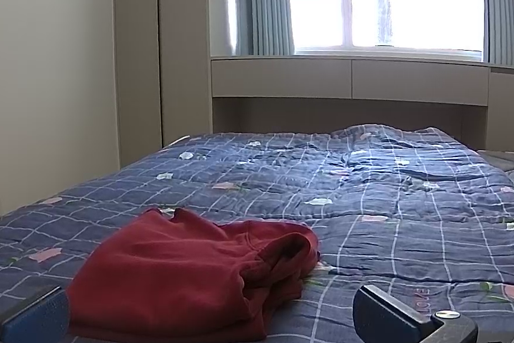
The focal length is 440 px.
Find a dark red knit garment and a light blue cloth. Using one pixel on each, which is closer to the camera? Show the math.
Dark red knit garment: pixel (181, 280), depth: about 40.1 cm
Light blue cloth: pixel (263, 2), depth: about 240.5 cm
Depths: 40.1 < 240.5
Closer to the camera: dark red knit garment
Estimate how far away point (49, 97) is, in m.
1.84
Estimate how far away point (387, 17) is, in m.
2.31
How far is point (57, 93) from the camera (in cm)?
189.4
